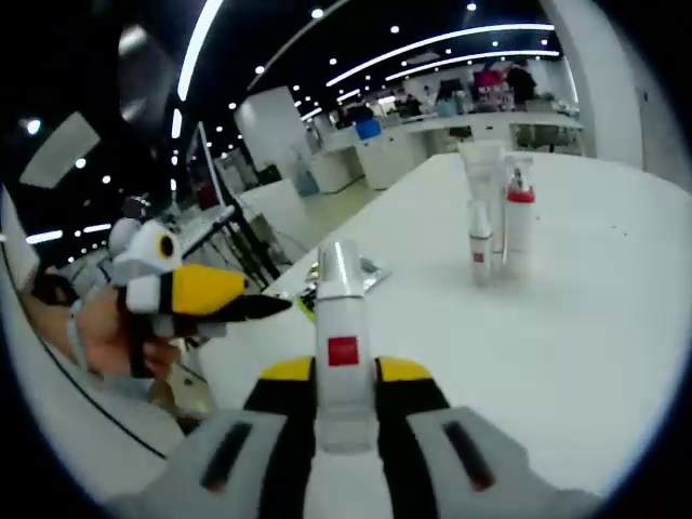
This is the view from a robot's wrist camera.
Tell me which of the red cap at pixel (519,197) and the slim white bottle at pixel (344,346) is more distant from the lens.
The red cap
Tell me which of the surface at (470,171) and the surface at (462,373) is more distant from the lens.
The surface at (470,171)
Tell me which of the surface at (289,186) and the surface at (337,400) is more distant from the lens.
The surface at (289,186)
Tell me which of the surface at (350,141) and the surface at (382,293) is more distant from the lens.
The surface at (350,141)
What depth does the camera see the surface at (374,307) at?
33.2 centimetres
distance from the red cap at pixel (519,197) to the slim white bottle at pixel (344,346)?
24.7 centimetres
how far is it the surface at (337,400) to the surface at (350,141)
337.9 centimetres
